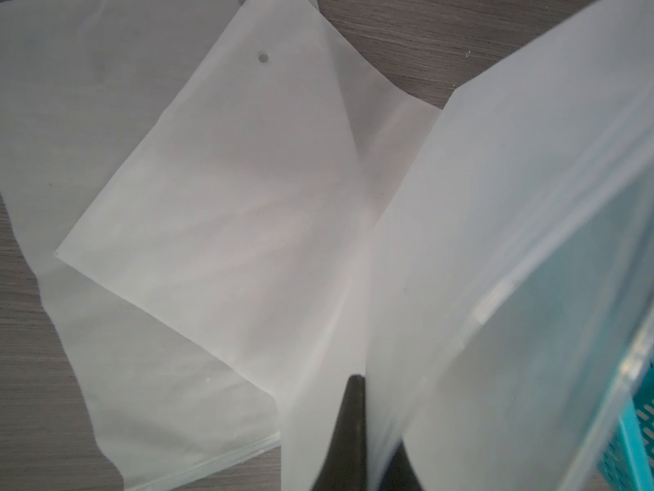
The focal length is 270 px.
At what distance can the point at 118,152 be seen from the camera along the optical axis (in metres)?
0.210

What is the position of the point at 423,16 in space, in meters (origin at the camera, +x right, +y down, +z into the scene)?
(0.080, -0.177, 0.212)

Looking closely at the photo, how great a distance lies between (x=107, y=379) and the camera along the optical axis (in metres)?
0.227

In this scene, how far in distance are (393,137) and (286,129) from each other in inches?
3.37

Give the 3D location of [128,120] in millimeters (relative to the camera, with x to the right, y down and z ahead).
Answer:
(-137, -82, 208)

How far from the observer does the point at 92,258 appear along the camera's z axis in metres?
0.217

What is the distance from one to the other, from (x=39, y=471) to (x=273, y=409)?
0.544 feet

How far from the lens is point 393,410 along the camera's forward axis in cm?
7.5

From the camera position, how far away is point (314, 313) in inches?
8.95

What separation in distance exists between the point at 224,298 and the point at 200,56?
0.166 m

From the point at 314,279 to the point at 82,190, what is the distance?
0.170m

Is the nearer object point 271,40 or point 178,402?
point 271,40

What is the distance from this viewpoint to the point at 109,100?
207 mm

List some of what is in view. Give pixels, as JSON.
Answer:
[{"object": "zip-top bag", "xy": [534, 213]}]

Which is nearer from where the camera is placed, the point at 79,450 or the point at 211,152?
the point at 211,152

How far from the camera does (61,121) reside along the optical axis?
20.6 centimetres

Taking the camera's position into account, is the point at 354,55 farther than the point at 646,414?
No

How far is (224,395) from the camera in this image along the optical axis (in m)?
0.233
